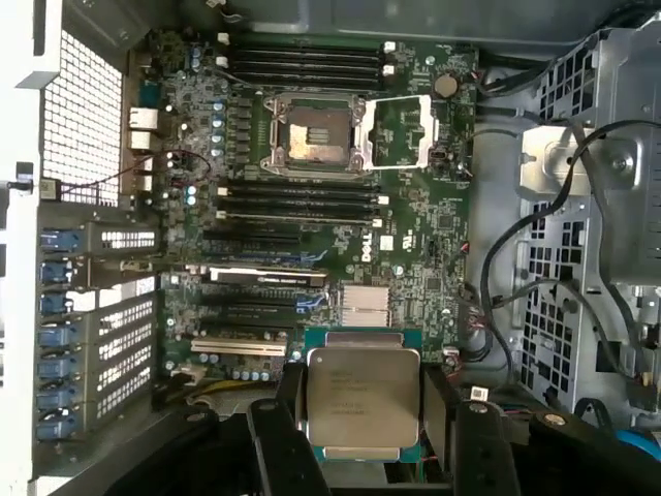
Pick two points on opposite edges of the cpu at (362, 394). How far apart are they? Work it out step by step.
Real size ≈ 4.9 cm
Edges: (362, 458), (363, 328)
Apparent size = √((363 − 362)² + (458 − 328)²) = 130 px
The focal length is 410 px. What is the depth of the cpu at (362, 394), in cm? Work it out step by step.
Distance from the camera = focal length × real size ÷ apparent size = 410 × 4.9 ÷ 130 = 15.5 cm
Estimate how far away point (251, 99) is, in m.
0.374
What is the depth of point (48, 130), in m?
0.253
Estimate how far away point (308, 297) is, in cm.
38.2
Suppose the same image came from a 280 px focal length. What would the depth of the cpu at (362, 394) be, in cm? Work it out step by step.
Distance from the camera = focal length × real size ÷ apparent size = 280 × 4.9 ÷ 130 = 10.6 cm
